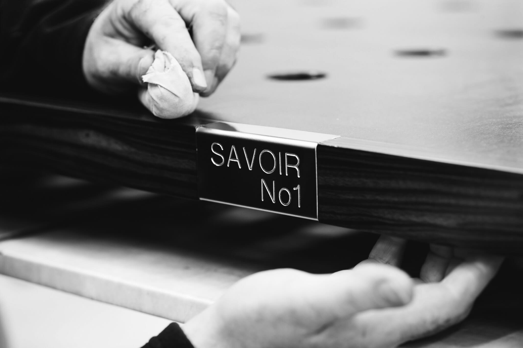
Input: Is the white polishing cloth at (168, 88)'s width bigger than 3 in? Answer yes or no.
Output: no
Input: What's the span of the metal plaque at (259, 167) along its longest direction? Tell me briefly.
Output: Maybe 3.0 in.
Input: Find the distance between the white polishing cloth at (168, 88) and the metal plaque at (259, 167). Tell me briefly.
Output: Approximately 3.6 in.
